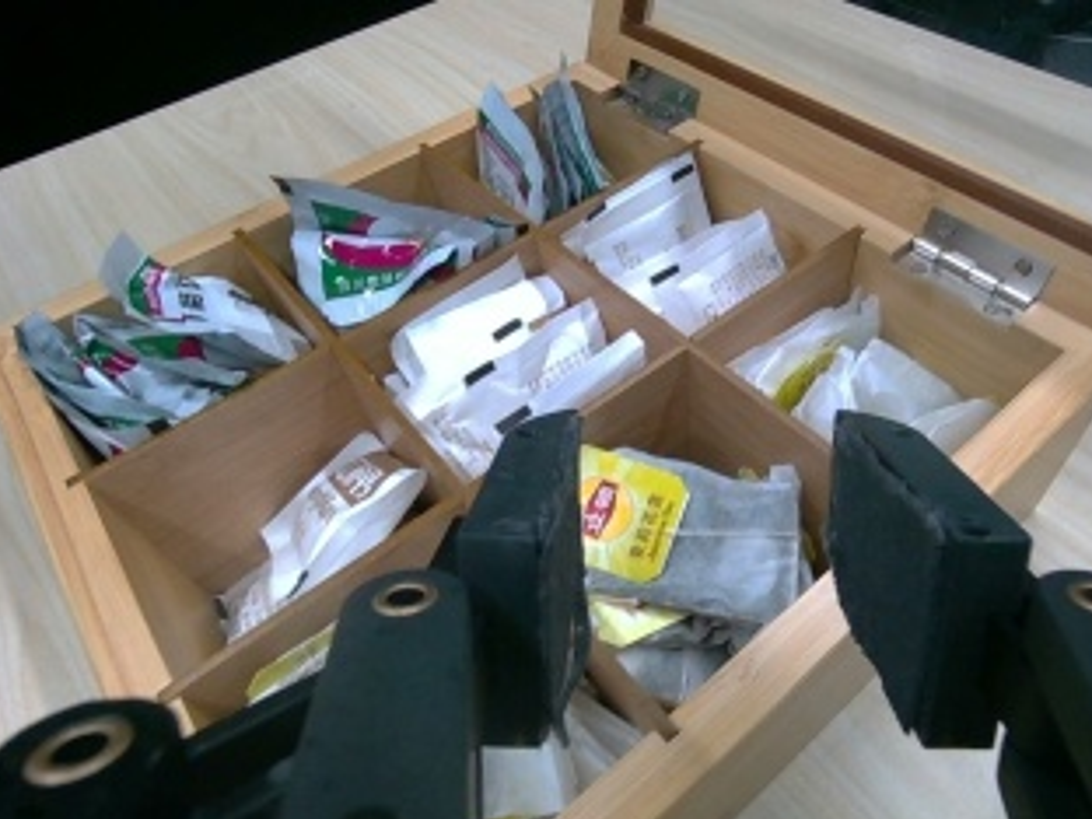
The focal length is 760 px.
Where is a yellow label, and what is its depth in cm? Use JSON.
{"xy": [631, 495], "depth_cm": 18.5}
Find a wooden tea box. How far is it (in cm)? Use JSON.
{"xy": [1030, 288], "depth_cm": 20.5}
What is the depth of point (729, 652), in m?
0.184
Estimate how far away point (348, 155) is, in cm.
41.1
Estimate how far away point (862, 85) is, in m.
0.423
